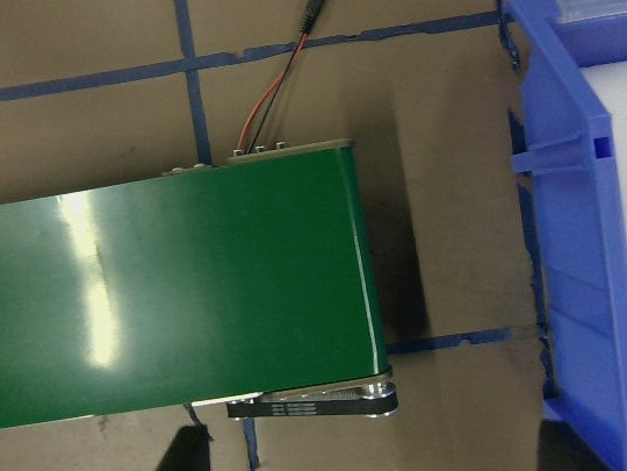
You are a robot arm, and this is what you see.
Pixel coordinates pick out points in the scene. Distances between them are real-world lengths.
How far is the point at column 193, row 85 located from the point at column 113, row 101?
Approx. 6.4 cm.

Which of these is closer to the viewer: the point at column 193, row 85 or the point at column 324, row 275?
The point at column 324, row 275.

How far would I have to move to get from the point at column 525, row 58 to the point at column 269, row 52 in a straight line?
Approx. 19.2 cm.

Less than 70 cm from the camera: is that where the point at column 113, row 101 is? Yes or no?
Yes.

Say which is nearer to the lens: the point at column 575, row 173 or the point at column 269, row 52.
The point at column 575, row 173.

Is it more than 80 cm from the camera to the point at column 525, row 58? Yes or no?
No.

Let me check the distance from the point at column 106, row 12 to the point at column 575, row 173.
Approx. 35.5 cm.

